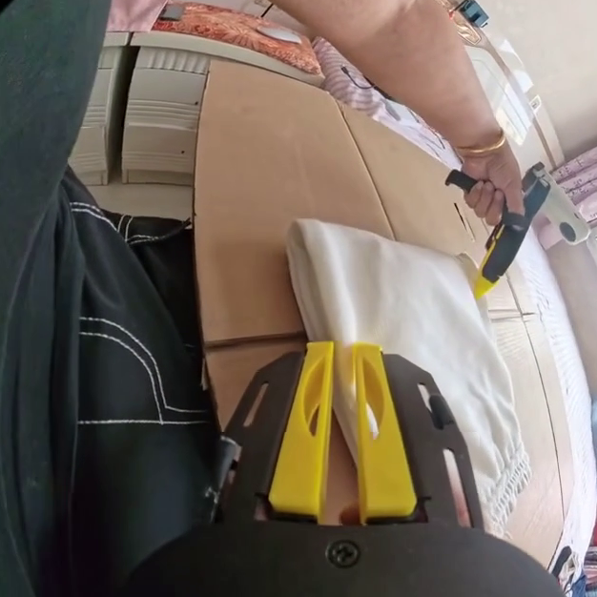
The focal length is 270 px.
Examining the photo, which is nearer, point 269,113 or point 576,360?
point 269,113

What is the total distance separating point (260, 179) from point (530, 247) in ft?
7.489

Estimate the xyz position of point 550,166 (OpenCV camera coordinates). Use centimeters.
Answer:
(261.2, -162.5, 192.0)

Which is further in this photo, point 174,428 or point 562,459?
point 562,459

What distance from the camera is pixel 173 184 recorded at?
1.320m

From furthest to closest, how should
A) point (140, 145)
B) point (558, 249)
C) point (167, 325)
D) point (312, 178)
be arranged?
point (558, 249), point (140, 145), point (312, 178), point (167, 325)

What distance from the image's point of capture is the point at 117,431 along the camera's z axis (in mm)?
161

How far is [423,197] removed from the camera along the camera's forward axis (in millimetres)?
680

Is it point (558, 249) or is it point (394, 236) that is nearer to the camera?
point (394, 236)

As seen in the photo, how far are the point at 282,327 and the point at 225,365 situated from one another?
0.079 metres

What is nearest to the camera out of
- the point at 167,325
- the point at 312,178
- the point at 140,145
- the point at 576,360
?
the point at 167,325

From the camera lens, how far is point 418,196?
66.4 centimetres

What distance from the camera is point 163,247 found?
307 millimetres

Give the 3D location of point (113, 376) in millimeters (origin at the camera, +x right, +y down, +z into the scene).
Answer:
(-145, 52, 176)

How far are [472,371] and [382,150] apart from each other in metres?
0.640

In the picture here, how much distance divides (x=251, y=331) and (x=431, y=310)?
0.235 m

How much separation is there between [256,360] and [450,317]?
28.0 cm

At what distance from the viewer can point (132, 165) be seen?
1.102 m

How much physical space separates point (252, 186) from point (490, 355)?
468mm

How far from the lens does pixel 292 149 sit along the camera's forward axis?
47.4 cm

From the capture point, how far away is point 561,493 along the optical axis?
505 mm

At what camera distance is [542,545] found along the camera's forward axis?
343 mm

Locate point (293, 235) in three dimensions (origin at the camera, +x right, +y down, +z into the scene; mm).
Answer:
(-7, -75, 319)
